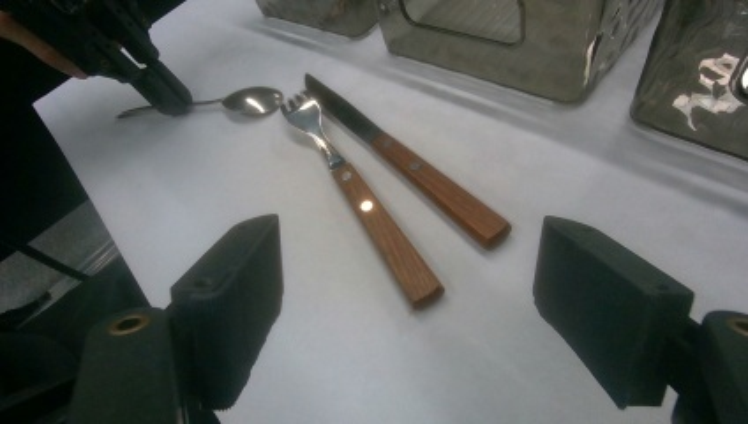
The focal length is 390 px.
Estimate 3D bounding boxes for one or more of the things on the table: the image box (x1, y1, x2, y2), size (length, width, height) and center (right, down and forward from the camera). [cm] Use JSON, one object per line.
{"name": "fork with wooden handle", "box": [280, 92, 445, 309], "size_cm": [17.0, 2.1, 1.5], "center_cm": [-1.3, -1.7, 22.0]}

